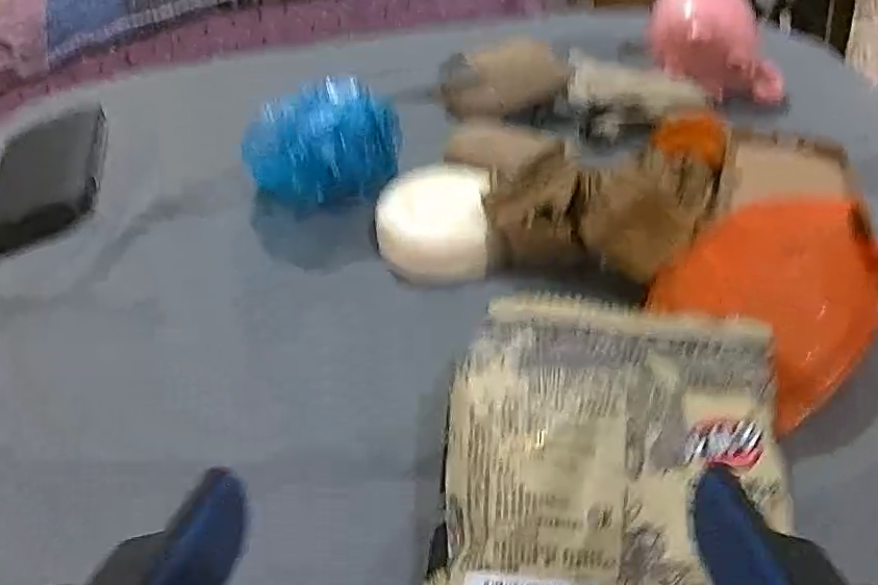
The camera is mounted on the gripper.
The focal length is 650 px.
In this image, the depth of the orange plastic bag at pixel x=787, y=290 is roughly 19 cm.
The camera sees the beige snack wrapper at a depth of 14 cm.
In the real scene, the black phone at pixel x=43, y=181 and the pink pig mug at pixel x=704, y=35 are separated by 41 cm, point to point.
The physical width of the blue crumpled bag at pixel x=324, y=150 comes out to 8 cm.
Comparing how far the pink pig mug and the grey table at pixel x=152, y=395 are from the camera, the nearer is the grey table.
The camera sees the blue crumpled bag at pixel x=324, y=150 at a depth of 27 cm.
